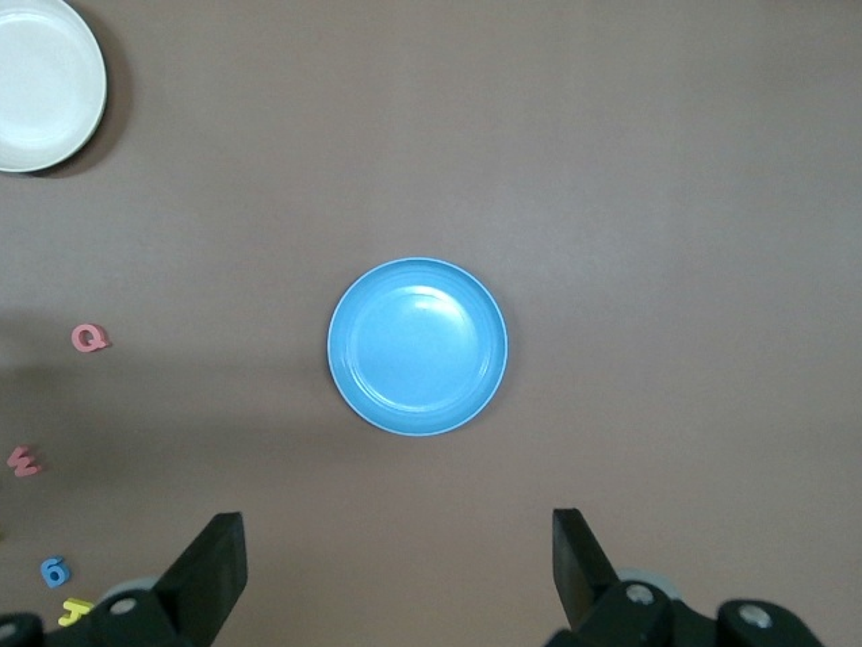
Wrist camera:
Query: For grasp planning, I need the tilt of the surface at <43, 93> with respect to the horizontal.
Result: 0°
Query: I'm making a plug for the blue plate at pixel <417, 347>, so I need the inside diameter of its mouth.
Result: 0.18 meters
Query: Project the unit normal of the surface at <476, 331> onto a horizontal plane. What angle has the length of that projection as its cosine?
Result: 79°
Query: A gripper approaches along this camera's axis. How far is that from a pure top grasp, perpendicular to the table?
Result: 3°
